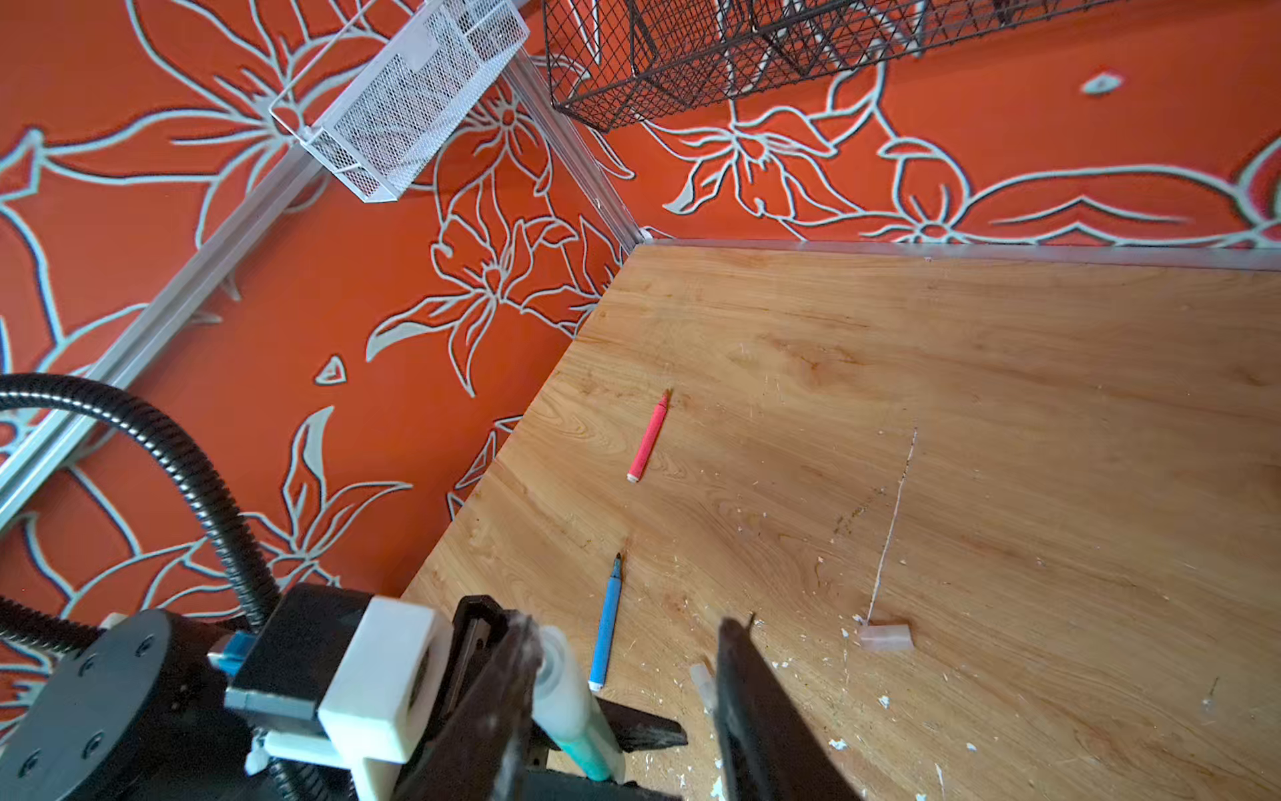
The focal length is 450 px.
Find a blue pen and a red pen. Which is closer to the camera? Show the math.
Blue pen: at (616, 577), depth ≈ 48.9 cm
Red pen: at (660, 410), depth ≈ 58.3 cm
Depths: 48.9 < 58.3
Closer to the camera: blue pen
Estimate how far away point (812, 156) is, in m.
0.520
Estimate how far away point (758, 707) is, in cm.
6.9
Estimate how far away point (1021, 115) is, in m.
0.375
